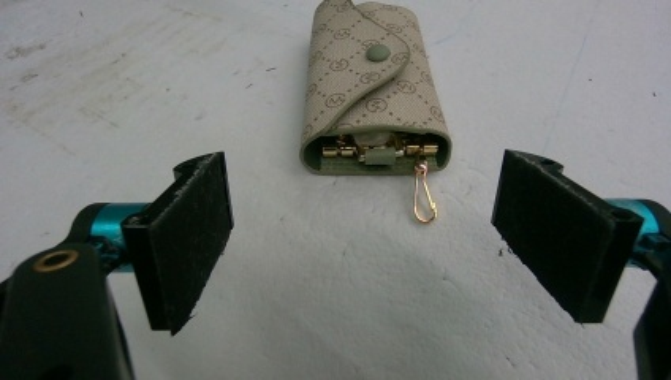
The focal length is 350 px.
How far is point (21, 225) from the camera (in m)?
0.14
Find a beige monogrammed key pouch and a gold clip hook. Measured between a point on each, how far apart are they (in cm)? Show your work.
Beige monogrammed key pouch: pixel (374, 125), depth ≈ 13.2 cm
Gold clip hook: pixel (420, 165), depth ≈ 14.6 cm
Difference in the image plane ≈ 2.5 cm
Depth difference = 14.6 - 13.2 = 1.4 cm
Distance = √(difference in the image plane² + depth difference²) = √(2.5² + 1.4²) = 2.9 cm
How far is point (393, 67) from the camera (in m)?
0.14
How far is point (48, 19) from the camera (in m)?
0.23
